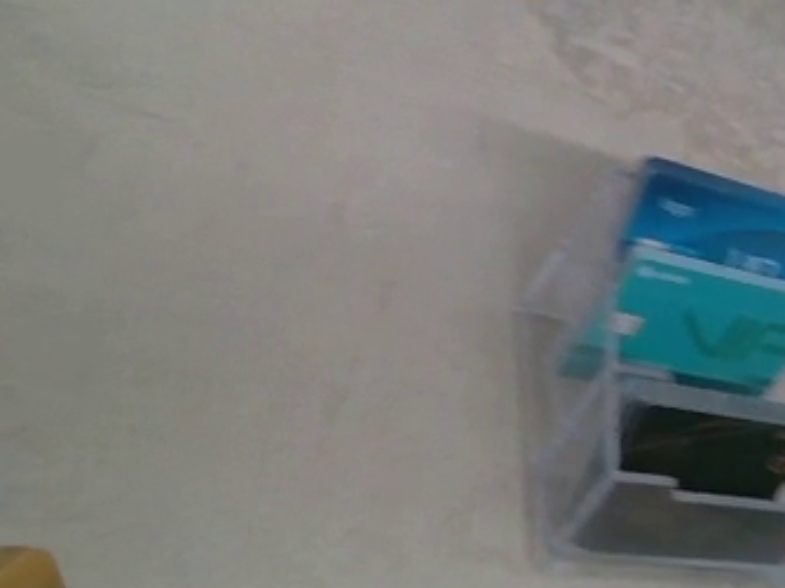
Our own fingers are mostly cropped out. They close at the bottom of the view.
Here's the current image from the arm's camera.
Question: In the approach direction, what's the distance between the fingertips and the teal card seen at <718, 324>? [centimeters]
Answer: Still 19.9 centimeters.

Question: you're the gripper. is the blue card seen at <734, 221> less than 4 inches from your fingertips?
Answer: Nope

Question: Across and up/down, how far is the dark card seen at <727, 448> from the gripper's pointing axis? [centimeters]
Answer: Shift 7.1 centimeters right and 11.8 centimeters down.

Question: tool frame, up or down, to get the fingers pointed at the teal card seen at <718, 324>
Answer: It's down.

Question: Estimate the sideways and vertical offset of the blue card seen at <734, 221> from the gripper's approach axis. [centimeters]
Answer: Move 7.9 centimeters right and 6.1 centimeters down.

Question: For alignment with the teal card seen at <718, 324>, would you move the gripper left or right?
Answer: I'd say right.

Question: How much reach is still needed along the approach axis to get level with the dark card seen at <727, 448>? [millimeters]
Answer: Close to 167 millimeters.

